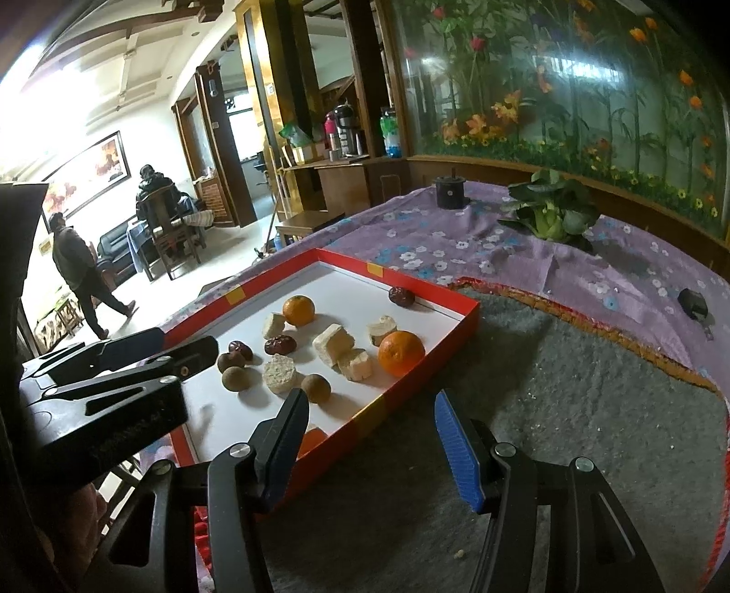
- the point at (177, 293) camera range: 2.21 meters
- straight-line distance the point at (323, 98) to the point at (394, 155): 1.02 meters
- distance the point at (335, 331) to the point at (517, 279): 0.23 meters
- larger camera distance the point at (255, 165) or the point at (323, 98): The point at (255, 165)
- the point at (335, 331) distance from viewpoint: 0.23 meters
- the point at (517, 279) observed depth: 0.31 meters
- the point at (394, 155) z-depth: 1.38 meters
